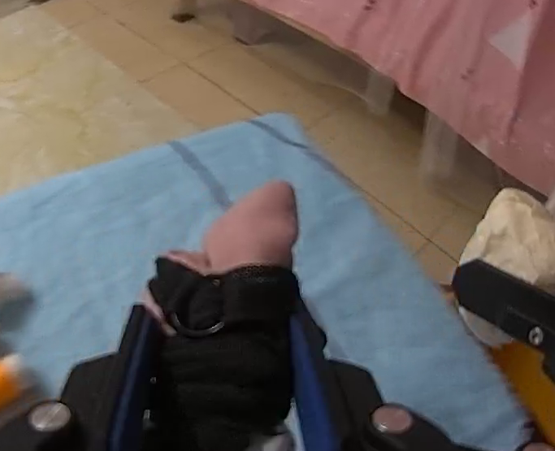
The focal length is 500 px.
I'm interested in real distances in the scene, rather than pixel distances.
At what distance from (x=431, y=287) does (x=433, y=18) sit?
1.122 metres

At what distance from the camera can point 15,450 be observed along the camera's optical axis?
62mm

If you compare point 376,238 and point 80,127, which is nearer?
point 376,238

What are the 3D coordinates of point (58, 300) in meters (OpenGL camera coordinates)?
(-0.105, -0.037, -0.224)

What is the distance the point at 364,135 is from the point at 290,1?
473 mm

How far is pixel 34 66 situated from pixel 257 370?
1.752m

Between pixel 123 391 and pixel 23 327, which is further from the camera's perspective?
pixel 23 327

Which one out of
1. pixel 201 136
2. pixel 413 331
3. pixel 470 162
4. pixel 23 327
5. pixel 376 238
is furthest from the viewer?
pixel 470 162

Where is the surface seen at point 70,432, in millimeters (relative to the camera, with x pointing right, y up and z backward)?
(-32, -33, -70)

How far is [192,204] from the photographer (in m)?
0.274

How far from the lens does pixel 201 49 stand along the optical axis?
5.606ft

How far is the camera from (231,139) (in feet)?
1.021

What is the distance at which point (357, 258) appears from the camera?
0.269 m

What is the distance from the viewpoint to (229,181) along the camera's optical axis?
0.288 meters

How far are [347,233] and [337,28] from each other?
1236 millimetres

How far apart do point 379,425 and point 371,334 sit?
0.556 ft

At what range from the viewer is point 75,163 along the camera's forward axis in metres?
1.284

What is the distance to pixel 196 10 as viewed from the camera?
6.122ft

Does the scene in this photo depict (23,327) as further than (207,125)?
No

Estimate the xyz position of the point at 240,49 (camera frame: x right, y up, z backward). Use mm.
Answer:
(-127, 639, -1737)

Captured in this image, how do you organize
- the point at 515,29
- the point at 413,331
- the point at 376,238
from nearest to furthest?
the point at 413,331
the point at 376,238
the point at 515,29

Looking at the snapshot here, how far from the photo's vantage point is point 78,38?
5.463 ft

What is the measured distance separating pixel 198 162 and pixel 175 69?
1.437 meters
